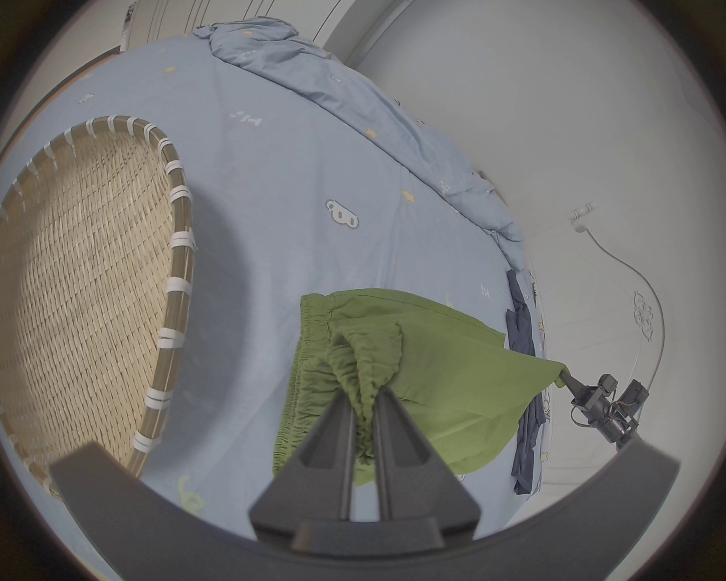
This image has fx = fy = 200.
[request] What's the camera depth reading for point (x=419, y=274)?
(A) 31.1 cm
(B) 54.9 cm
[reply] (A)
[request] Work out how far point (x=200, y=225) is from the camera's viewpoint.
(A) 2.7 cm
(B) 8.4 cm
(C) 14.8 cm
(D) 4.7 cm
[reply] (C)
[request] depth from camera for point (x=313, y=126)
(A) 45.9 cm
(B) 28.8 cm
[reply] (B)
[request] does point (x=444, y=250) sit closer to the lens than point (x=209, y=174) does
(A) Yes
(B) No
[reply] (B)
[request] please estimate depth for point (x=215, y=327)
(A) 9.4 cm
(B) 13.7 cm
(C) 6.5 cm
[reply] (B)
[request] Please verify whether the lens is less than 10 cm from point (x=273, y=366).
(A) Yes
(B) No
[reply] (B)
